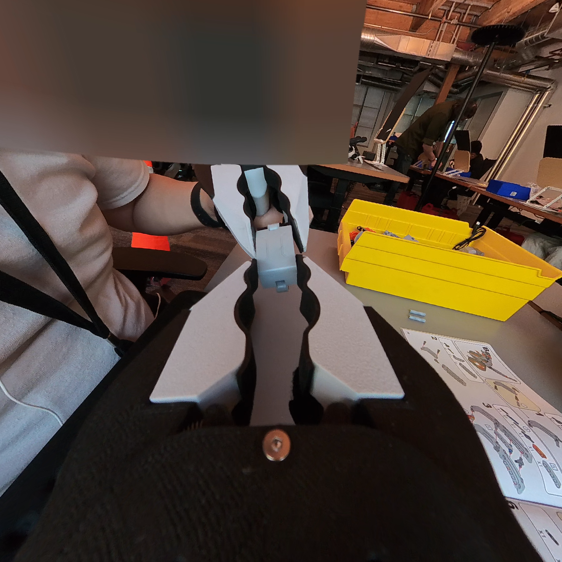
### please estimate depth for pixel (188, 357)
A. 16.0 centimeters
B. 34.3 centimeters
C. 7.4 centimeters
C. 7.4 centimeters

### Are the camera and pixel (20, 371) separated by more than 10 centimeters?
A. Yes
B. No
A. Yes

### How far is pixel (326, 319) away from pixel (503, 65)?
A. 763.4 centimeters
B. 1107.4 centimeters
A. 763.4 centimeters

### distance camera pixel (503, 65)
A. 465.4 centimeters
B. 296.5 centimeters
A. 465.4 centimeters

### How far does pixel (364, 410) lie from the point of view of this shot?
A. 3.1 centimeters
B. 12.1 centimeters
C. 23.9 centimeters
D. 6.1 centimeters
D. 6.1 centimeters

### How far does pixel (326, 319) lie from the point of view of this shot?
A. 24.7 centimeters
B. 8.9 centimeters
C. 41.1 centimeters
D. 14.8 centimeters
B. 8.9 centimeters

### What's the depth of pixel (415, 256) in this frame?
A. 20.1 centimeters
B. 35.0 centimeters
B. 35.0 centimeters

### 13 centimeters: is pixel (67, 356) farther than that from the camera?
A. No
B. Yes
B. Yes

